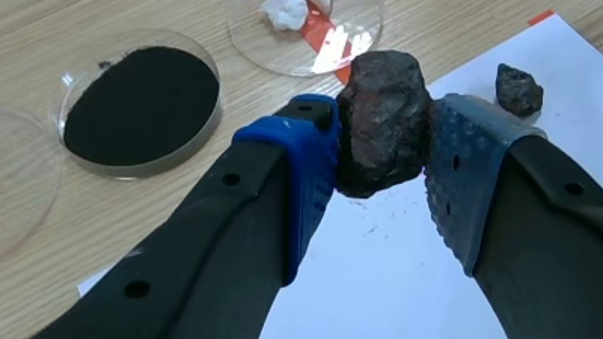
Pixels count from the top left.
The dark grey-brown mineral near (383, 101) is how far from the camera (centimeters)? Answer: Roughly 13.8 centimeters.
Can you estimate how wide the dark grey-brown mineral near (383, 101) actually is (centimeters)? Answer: roughly 2.0 centimeters
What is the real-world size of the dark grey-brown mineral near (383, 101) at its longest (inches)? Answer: It's 1.3 inches long.
